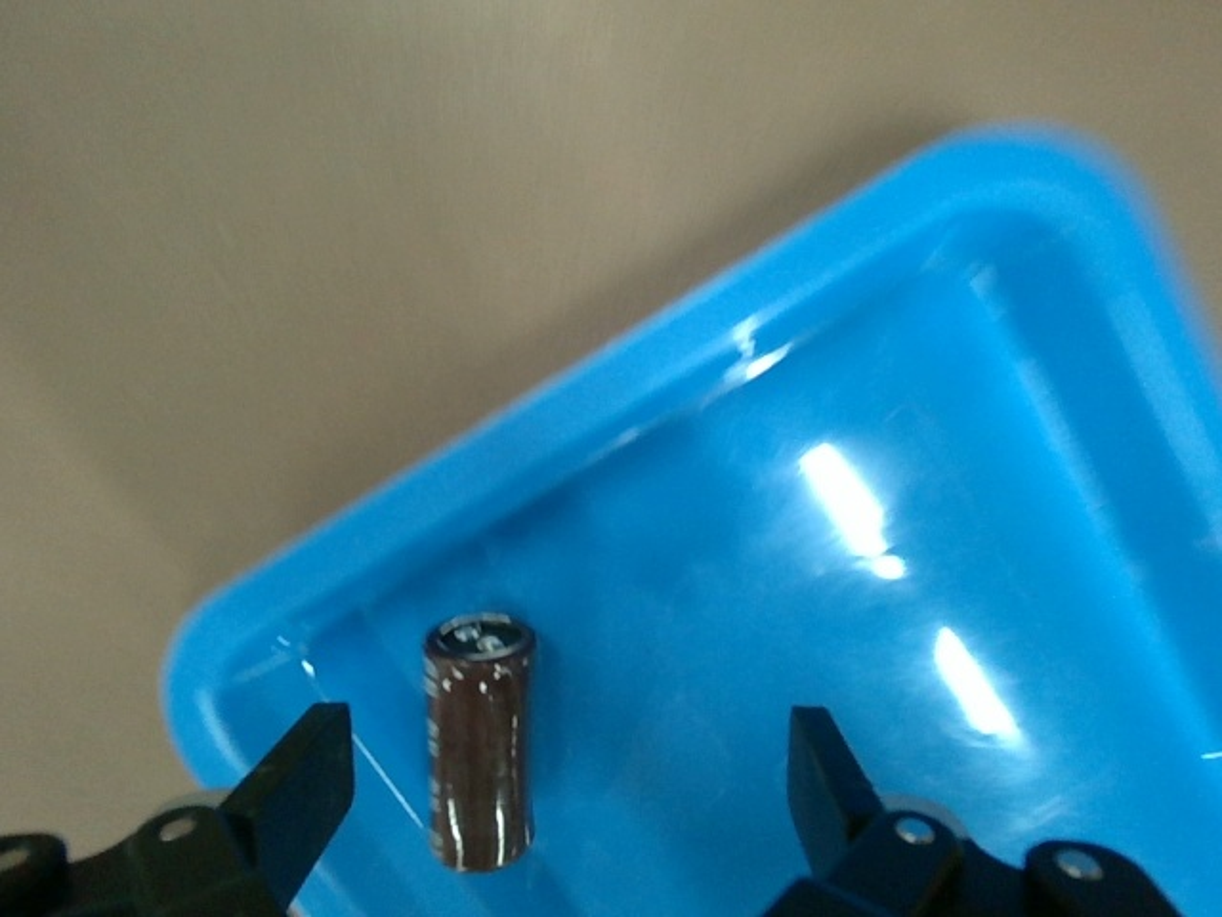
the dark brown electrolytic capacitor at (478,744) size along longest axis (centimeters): 7
